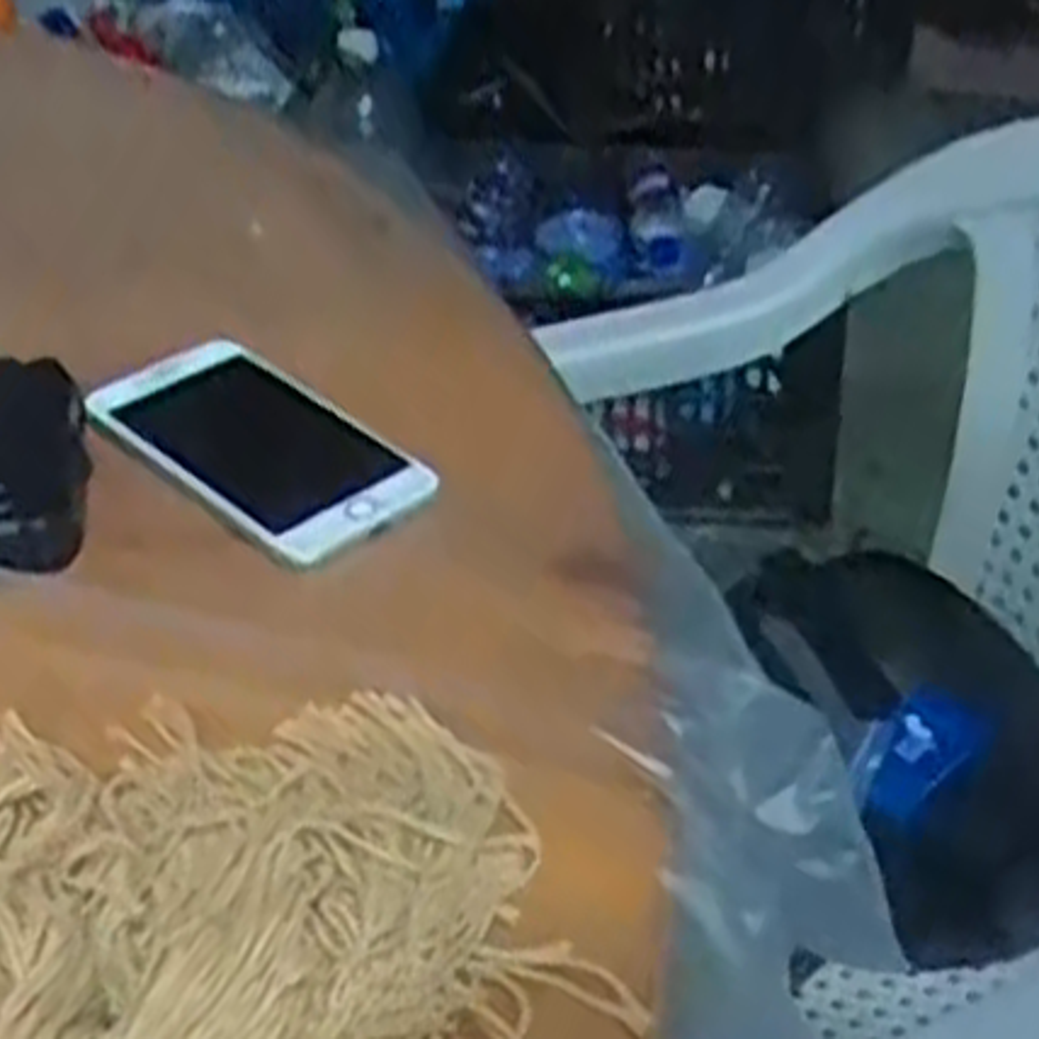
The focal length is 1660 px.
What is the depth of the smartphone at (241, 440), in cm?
58.5
